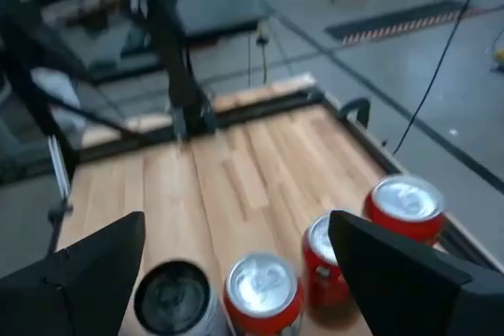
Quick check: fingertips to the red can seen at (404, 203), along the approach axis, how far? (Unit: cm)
About 14.3 cm, forward only.

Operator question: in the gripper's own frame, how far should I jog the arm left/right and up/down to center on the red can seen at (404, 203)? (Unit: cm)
Move 16.0 cm right and 6.6 cm down.

